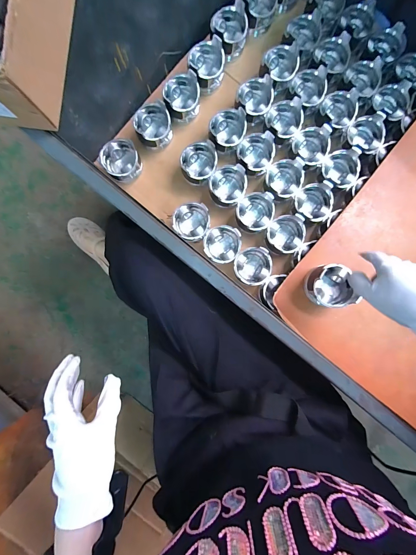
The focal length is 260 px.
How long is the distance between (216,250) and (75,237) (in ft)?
1.531

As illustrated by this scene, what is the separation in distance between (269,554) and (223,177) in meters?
0.616

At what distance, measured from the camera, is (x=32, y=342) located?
3.566ft

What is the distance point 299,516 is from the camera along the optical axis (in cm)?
18.5

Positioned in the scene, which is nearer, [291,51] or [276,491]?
[276,491]

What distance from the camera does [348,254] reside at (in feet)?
1.812

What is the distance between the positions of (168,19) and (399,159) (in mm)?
600

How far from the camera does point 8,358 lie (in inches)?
42.64

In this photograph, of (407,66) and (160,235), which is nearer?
(160,235)

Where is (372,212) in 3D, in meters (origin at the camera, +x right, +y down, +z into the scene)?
(0.364, -0.145, 0.572)

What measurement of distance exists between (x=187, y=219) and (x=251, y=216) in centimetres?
15.8

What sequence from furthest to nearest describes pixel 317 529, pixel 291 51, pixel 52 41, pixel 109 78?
pixel 291 51
pixel 109 78
pixel 52 41
pixel 317 529

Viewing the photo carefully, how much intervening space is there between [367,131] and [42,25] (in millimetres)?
660

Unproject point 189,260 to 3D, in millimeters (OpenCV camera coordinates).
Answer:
(-25, -23, 346)

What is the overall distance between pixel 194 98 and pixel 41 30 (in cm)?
38.9

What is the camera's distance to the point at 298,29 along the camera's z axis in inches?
24.38

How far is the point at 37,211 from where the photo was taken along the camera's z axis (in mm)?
1037

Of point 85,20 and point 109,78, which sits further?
point 109,78

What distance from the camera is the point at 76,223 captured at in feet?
2.601

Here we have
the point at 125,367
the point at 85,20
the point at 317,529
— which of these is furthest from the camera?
the point at 125,367

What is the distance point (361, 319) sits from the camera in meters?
0.554

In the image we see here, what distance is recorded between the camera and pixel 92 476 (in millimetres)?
277

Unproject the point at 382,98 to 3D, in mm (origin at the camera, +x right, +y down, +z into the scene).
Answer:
(424, -434, 626)
